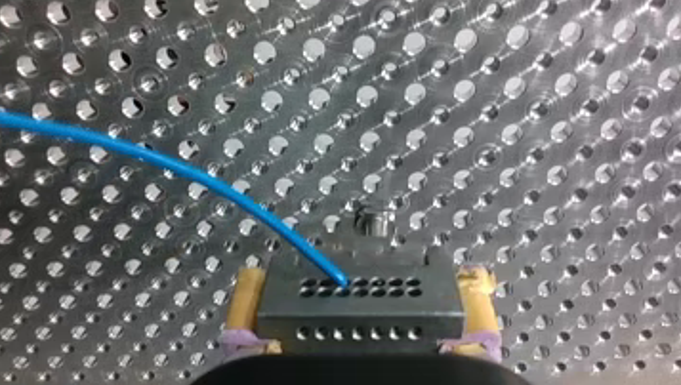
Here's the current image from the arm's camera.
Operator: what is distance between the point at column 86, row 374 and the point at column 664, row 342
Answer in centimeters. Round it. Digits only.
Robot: 30
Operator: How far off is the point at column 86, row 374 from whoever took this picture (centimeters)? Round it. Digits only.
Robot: 32
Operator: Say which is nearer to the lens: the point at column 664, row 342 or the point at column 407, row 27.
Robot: point at column 407, row 27
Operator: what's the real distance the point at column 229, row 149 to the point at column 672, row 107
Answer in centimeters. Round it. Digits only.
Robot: 19
